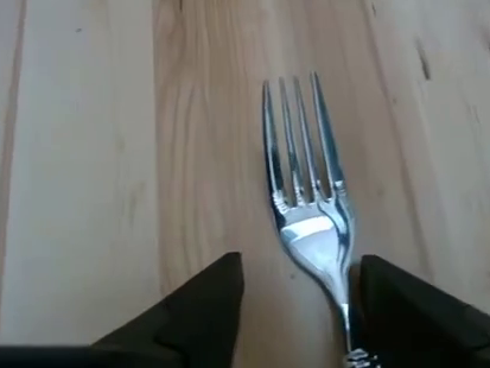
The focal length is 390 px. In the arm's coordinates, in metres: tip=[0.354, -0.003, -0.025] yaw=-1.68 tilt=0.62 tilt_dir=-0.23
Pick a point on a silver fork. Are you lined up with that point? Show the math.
Silver fork: at (313, 234)
Going straight down, the gripper lands at: (302, 270)
Error right in the image: about 0.002 m
Error up in the image: about 0.009 m
Image right, in the arm's axes = (cos(yaw), sin(yaw)) = (cos(-1.68), sin(-1.68)) = (-0.109, -0.994)
Image up, in the arm's axes = (-sin(yaw), cos(yaw)) = (0.994, -0.109)
Move = error right * image right + error up * image up = 0.002 * (-0.109, -0.994) + 0.009 * (0.994, -0.109) = (0.009, -0.003) m
New position = tip + move = (0.354, -0.003) + (0.009, -0.003) = (0.363, -0.006) m
Distance to move = sqrt(0.009^2 + (-0.003)^2) = 0.009 m
Lined up (within 0.02 m)? 0.009 < 0.02, so yes
